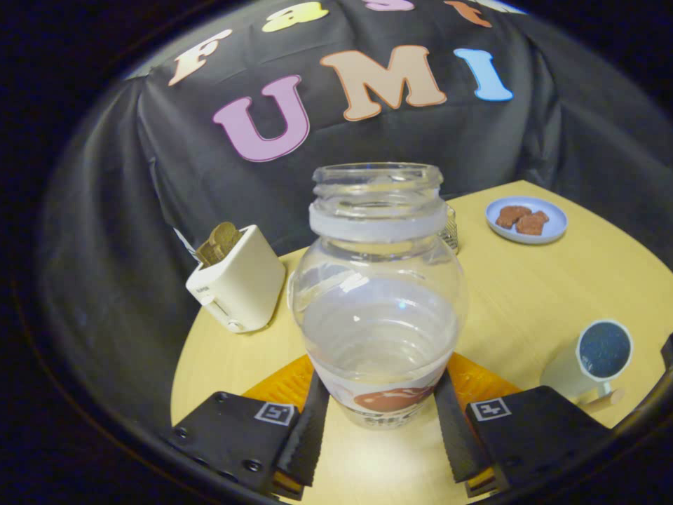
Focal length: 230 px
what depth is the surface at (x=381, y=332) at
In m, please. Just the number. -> 0.067
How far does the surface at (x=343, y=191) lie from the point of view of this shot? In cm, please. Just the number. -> 6.4
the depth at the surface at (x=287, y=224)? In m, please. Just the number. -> 0.758
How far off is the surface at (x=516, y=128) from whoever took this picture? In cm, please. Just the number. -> 51.1
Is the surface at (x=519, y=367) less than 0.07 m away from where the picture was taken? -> No
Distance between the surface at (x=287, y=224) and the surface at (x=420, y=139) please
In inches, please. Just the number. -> 20.9
